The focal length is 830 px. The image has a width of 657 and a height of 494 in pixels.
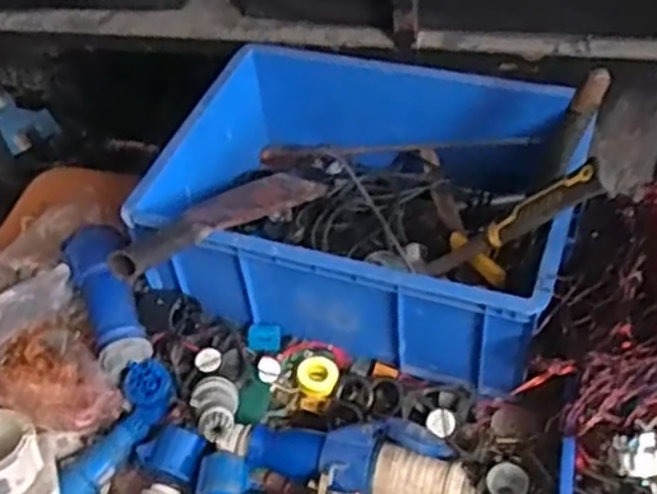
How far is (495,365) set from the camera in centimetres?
91.4

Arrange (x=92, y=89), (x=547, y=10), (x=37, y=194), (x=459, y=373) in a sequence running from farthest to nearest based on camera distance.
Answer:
(x=92, y=89) → (x=37, y=194) → (x=547, y=10) → (x=459, y=373)

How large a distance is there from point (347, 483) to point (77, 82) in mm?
1478

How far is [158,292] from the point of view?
1.019 m

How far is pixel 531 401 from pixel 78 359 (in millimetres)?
501

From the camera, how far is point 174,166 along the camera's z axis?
3.366ft

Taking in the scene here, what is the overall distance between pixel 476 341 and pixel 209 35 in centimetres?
59.3

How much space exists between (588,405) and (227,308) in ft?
1.427

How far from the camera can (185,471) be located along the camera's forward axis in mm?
883

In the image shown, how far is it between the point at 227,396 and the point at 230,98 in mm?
401

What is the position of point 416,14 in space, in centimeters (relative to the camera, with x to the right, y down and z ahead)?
(11.4, -30.1, 109.1)

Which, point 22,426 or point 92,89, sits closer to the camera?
point 22,426

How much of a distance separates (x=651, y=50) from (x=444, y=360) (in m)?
0.497

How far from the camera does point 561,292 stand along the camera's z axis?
2.654 feet

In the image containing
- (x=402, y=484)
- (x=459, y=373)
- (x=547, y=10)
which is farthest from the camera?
(x=547, y=10)

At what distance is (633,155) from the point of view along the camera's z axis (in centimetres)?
141.1

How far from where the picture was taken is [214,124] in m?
1.084

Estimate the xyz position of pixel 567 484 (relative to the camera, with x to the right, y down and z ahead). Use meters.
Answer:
(0.229, 0.227, 0.791)

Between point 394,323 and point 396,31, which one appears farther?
point 396,31

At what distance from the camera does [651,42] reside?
42.59 inches

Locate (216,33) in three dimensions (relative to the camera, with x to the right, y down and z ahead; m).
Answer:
(-0.157, -0.297, 1.172)

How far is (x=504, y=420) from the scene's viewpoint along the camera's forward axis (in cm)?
92.5
